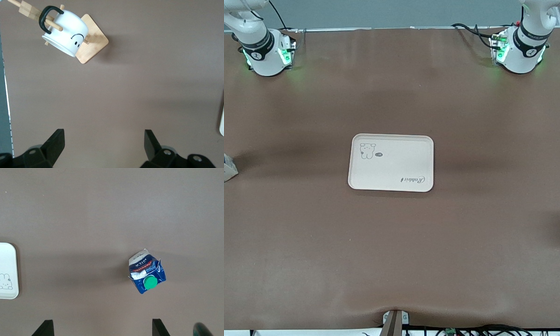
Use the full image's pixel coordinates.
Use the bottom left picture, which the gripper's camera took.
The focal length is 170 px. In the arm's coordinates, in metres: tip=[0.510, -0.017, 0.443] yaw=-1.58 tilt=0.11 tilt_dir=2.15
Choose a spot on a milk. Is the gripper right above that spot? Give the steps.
Milk: at (146, 276)
Going straight down, the gripper lands at: (120, 256)
Error right in the image ≈ 0.070 m
Error up in the image ≈ -0.021 m
Image right, in the arm's axes = (cos(yaw), sin(yaw)) = (cos(-1.58), sin(-1.58)) = (-0.009, -1.000)
Image up, in the arm's axes = (-sin(yaw), cos(yaw)) = (1.000, -0.009)
Move = error right × image right + error up × image up = 0.070 × (-0.009, -1.000) + (-0.021) × (1.000, -0.009) = (-0.022, -0.070) m
Goal = tip + move = (0.510, -0.017) + (-0.022, -0.070) = (0.488, -0.087) m
Distance to move = √((-0.022)² + (-0.070)²) = 0.073 m
Lined up (within 0.02 m)? 0.073 ≥ 0.02, so no
